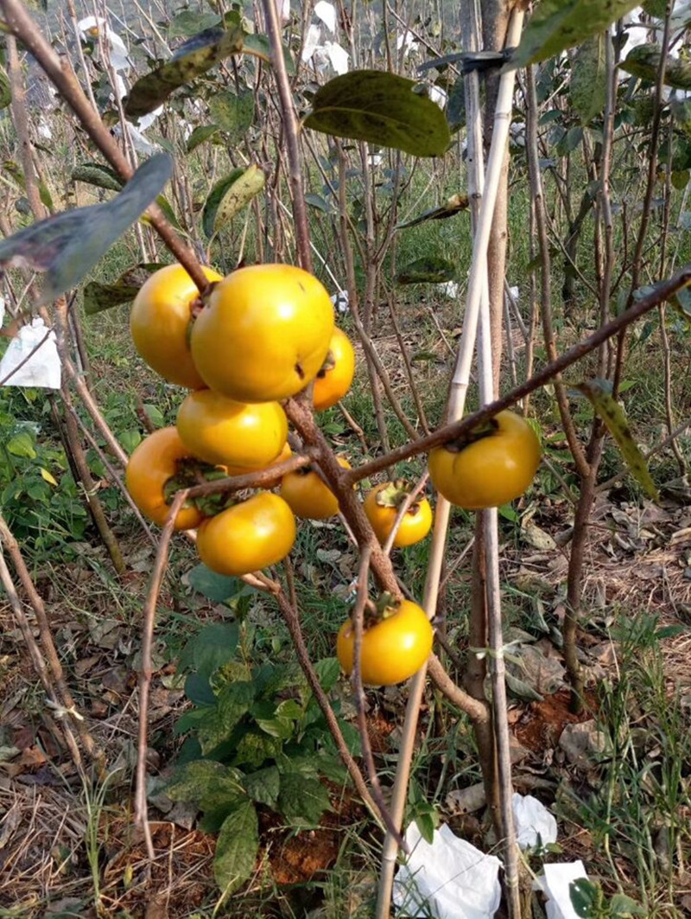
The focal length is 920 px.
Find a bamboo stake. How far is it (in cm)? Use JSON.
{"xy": [453, 411], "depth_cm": 97.6}
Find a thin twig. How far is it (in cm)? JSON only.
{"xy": [148, 669], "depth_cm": 65.1}
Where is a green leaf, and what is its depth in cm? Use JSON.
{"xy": [380, 112], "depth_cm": 73.7}
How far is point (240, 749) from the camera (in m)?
1.366
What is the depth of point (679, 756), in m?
1.290
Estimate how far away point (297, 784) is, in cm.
131.4
